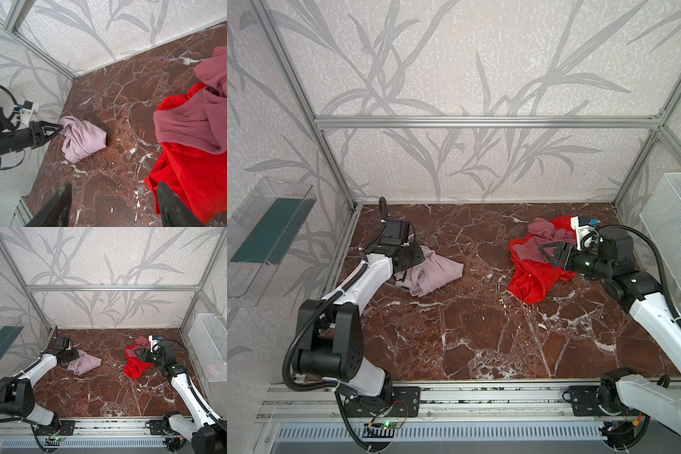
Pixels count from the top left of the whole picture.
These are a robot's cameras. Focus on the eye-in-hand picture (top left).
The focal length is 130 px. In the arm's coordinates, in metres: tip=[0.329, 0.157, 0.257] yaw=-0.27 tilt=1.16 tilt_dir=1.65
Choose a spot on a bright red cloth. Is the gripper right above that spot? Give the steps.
Bright red cloth: at (211, 177)
Going straight down, the gripper lands at: (187, 196)
Gap right in the picture ~ 0.054 m
Gap up in the picture ~ 0.021 m
Picture right, in the arm's axes = (cos(yaw), sin(yaw)) = (cos(-0.27), sin(-0.27)) = (0.964, -0.267)
Picture up, in the arm's axes = (-sin(yaw), cos(yaw)) = (0.267, 0.964)
Move = gap right * picture right + gap up * picture up = 0.054 * (0.964, -0.267) + 0.021 * (0.267, 0.964) = (0.058, 0.006) m
New position = tip + move = (0.329, 0.157) + (0.058, 0.006) = (0.387, 0.163) m
Length of the move = sqrt(0.058**2 + 0.006**2) = 0.058 m
Lined up (within 0.02 m)? 0.058 >= 0.02, so no
